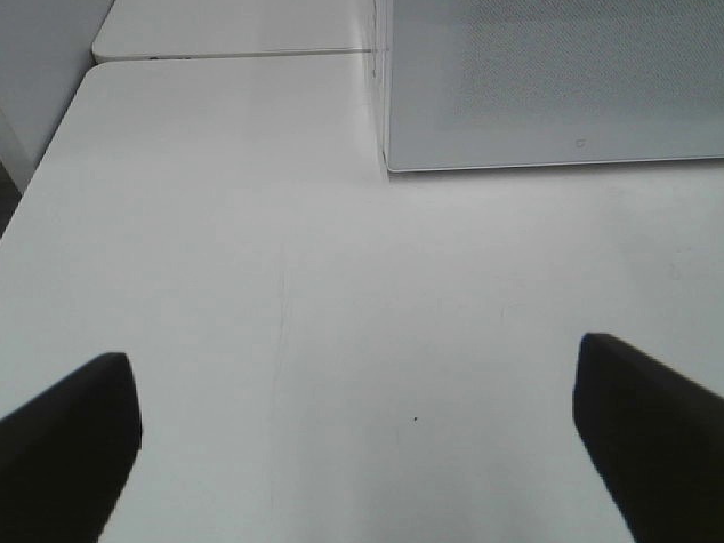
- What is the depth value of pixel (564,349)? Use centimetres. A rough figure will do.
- Looks like 41 centimetres.
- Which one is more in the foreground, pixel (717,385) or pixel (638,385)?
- The closer one is pixel (638,385).
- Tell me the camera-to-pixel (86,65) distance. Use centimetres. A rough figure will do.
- Depth: 68 centimetres.
